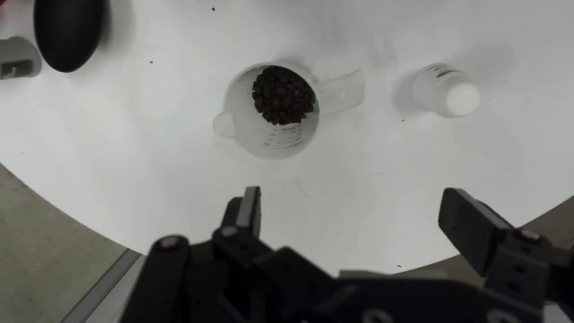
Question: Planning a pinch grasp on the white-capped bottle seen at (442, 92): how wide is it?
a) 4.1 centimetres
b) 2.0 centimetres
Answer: a) 4.1 centimetres

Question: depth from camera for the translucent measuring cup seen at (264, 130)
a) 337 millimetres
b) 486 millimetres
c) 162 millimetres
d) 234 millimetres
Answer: a) 337 millimetres

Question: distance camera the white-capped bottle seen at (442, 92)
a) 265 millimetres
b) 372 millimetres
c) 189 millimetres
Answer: a) 265 millimetres

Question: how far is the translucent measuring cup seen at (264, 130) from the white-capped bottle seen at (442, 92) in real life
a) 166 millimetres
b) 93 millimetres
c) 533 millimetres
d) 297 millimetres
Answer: a) 166 millimetres

